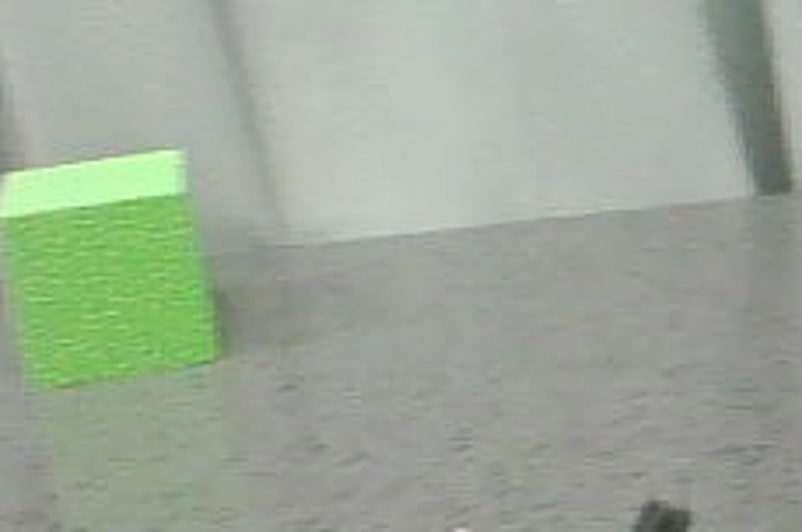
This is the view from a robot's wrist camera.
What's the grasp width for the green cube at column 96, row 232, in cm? That'd be about 6.0cm.
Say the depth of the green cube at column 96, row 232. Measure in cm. The camera is 55.2cm from the green cube at column 96, row 232.
